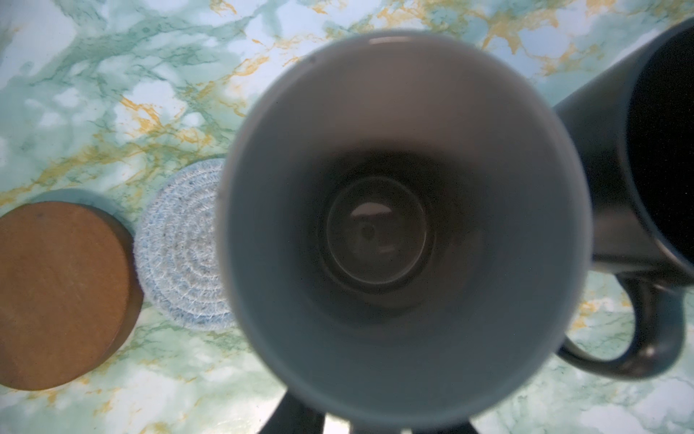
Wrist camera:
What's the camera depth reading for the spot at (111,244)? approximately 155 mm
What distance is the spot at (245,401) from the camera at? approximately 159 mm
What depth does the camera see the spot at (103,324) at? approximately 151 mm
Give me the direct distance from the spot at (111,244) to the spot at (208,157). approximately 78 mm
